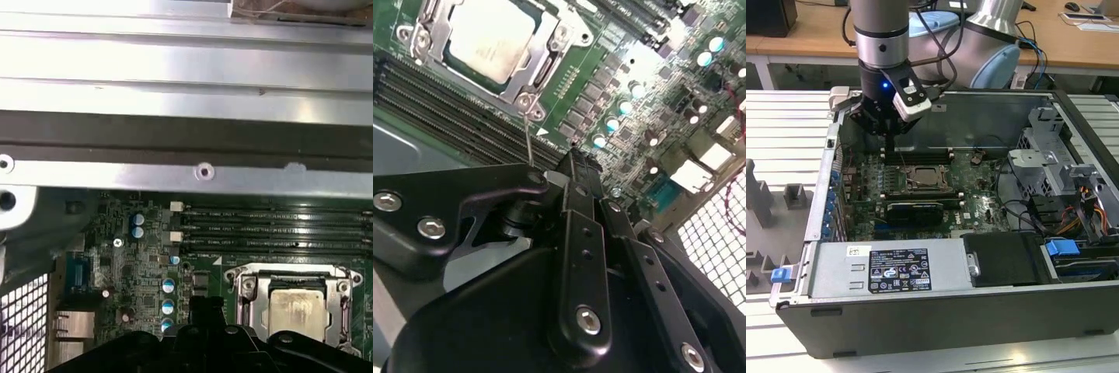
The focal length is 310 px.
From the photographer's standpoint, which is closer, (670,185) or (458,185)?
(458,185)

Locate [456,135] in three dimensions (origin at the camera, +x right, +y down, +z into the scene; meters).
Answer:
(-0.072, -0.036, 0.216)

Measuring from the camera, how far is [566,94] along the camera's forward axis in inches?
7.86

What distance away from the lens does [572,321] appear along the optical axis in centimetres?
6.0

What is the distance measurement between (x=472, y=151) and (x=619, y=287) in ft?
0.55

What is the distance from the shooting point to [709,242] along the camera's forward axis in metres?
0.18

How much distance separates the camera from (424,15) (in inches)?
6.80

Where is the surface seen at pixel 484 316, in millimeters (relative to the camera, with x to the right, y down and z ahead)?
(-15, 26, 60)

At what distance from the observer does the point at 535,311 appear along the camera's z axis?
0.07 m

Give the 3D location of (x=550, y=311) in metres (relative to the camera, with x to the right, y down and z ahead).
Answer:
(-0.002, 0.027, 0.066)

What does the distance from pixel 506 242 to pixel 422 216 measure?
4.2cm

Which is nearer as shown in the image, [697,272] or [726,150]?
[697,272]

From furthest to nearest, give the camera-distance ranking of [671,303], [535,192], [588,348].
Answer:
1. [535,192]
2. [671,303]
3. [588,348]

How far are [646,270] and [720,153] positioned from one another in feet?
0.44

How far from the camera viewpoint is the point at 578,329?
0.06m

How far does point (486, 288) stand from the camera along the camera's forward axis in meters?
0.07

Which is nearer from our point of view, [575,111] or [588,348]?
[588,348]

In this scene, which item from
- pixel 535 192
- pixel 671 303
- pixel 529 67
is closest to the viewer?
pixel 671 303

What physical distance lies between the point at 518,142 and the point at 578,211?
126 millimetres

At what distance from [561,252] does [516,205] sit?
0.03m

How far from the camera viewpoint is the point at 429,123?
212 millimetres

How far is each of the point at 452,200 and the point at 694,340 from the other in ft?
0.22

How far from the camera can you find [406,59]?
7.54 inches
